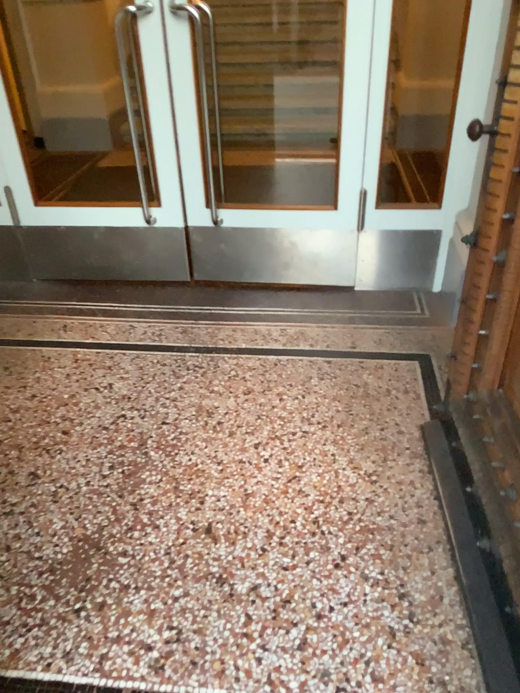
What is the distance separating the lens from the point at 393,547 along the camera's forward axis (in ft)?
5.31

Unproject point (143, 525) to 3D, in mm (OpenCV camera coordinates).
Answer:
(-347, 560, 1718)

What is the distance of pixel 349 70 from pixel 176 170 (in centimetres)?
89

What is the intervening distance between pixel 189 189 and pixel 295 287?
71 centimetres

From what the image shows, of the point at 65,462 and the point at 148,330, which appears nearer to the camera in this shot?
the point at 65,462

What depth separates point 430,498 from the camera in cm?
176

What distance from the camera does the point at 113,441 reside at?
2.02 metres

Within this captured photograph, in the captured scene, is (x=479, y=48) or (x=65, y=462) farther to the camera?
(x=479, y=48)

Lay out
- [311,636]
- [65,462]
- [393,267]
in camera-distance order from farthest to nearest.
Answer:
[393,267] → [65,462] → [311,636]

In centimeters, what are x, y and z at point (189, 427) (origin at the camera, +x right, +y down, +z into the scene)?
(-25, 32, 207)

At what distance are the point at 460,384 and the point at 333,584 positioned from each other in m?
0.66

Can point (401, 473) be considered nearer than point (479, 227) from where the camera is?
No

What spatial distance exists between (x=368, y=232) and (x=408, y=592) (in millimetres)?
1702

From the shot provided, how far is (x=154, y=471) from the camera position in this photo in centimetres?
190

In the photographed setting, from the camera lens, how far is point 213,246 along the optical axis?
2.88 m

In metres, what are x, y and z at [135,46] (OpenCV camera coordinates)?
(-0.51, -1.22, 2.38)

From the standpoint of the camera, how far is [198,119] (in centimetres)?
257

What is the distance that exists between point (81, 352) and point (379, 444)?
1.34 m

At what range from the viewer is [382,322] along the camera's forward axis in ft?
8.62

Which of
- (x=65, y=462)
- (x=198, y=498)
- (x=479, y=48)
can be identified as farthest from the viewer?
(x=479, y=48)

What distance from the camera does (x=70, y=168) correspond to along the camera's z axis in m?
4.75

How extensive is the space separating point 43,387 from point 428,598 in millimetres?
1610

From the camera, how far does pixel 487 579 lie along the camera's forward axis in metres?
1.44
